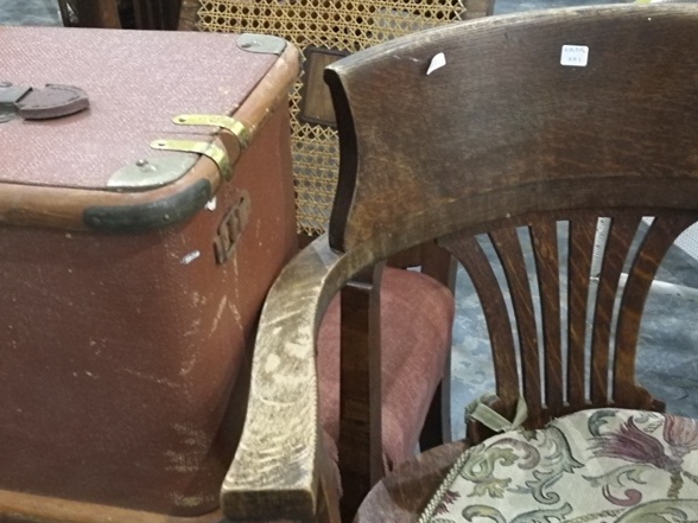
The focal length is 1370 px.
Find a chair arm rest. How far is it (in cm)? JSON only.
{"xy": [283, 394], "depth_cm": 93.9}
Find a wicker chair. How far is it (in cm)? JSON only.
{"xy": [330, 17], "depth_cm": 160.6}
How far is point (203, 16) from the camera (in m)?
1.635
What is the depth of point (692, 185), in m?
1.162
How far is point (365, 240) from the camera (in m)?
1.101
